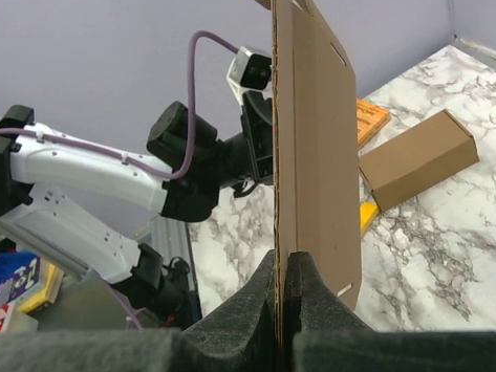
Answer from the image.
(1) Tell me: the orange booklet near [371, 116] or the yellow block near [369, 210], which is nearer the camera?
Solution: The yellow block
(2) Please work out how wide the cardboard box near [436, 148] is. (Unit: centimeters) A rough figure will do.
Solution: 11 centimeters
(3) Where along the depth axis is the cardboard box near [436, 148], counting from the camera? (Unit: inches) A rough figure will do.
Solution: 26 inches
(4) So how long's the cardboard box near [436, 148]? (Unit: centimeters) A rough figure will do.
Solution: 18 centimeters
